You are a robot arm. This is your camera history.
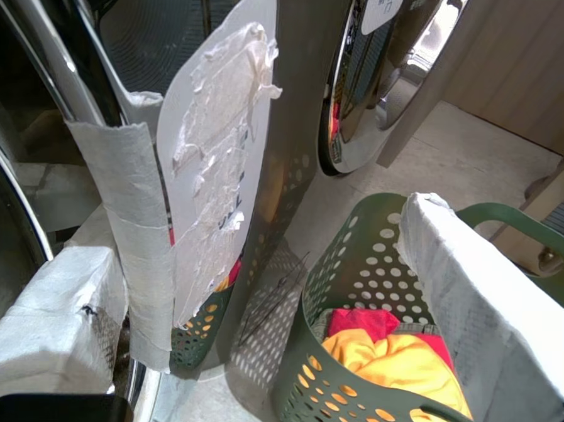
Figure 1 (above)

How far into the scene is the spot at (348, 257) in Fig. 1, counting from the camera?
Approx. 23.3 inches.

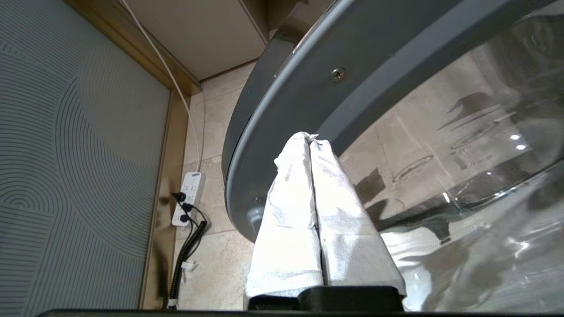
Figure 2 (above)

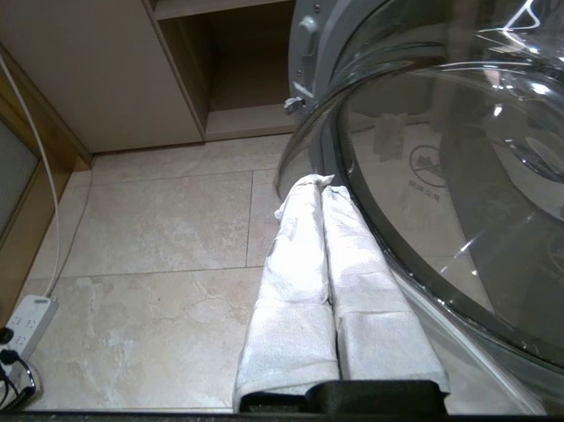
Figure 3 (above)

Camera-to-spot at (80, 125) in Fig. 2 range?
Approx. 41.6 inches.

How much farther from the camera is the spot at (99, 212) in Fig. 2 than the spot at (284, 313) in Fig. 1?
16.1 inches.

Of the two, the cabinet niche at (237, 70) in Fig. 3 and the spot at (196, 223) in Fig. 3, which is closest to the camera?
The spot at (196, 223) in Fig. 3.

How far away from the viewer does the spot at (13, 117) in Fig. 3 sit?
Approx. 49.5 inches.

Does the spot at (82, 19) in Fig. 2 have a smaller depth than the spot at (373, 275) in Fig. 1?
No.

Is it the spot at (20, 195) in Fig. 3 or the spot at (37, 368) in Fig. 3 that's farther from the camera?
The spot at (20, 195) in Fig. 3.

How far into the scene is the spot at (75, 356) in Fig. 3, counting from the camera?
Approx. 39.8 inches.

